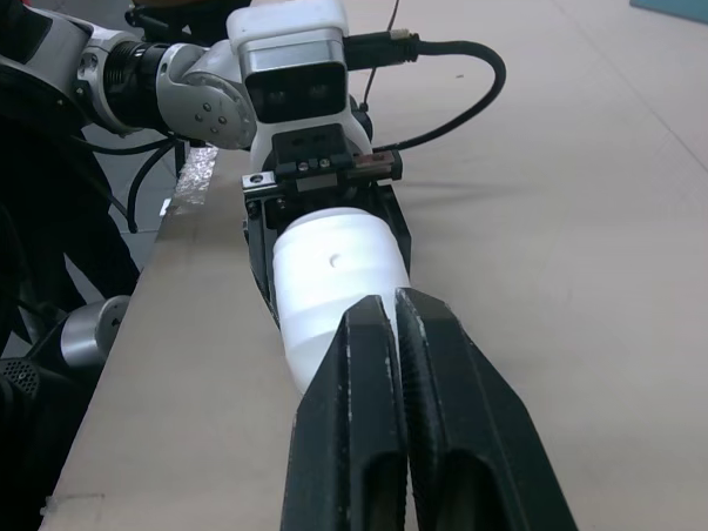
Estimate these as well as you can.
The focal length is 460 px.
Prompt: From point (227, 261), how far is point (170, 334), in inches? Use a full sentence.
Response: The vector from point (227, 261) to point (170, 334) has a length of 2.4 inches.

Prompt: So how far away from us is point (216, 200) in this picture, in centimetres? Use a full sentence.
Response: Point (216, 200) is at a depth of 34.8 centimetres.

